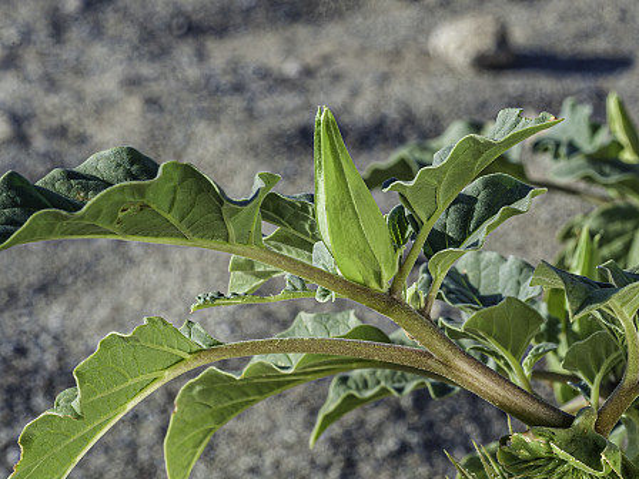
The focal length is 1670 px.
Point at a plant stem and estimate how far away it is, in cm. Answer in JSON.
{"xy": [422, 337], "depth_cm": 32.8}
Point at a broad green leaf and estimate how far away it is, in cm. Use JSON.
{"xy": [113, 207], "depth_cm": 29.4}
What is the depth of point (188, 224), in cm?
30.2
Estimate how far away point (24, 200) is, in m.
0.294
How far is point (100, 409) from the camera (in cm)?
32.1
